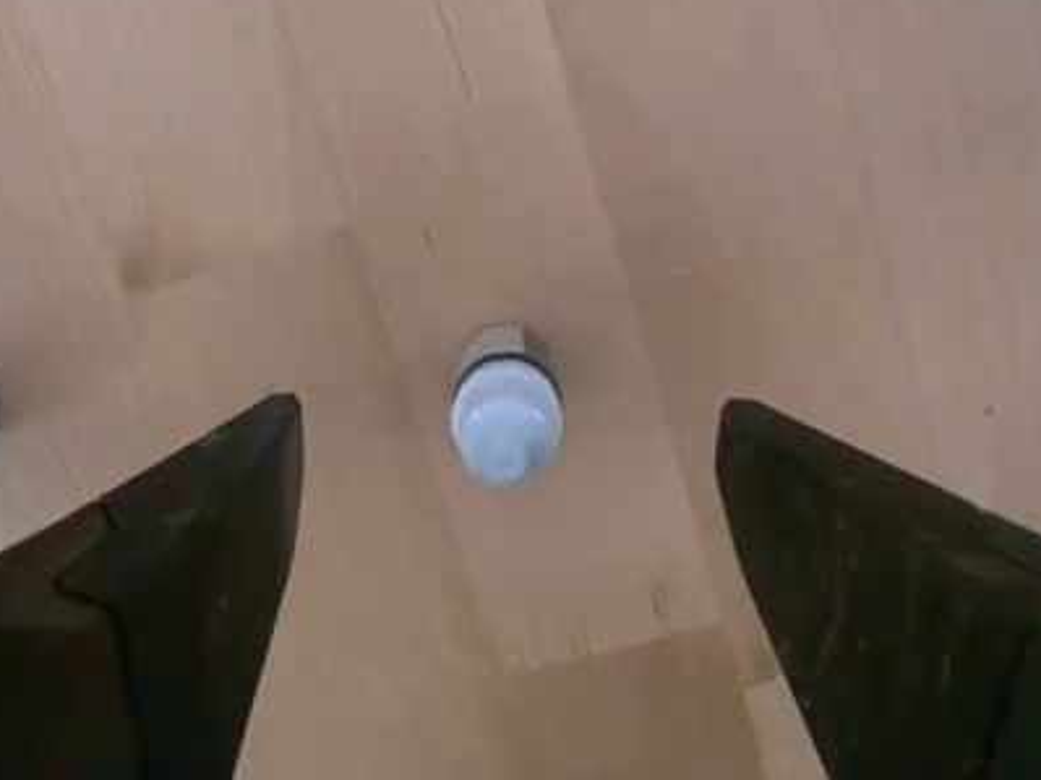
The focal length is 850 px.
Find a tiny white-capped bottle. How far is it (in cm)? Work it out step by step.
Pixel: (507, 397)
Edge pixels: (452, 406), (562, 406)
Size in the image = 562 - 452 = 110 px
True size ~ 1.7 cm
Depth = focal length * true size / size in the image = 850 * 1.7 / 110 = 13.1 cm
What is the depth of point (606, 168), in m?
0.158
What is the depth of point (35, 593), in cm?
6.2
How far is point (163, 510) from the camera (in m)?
0.076
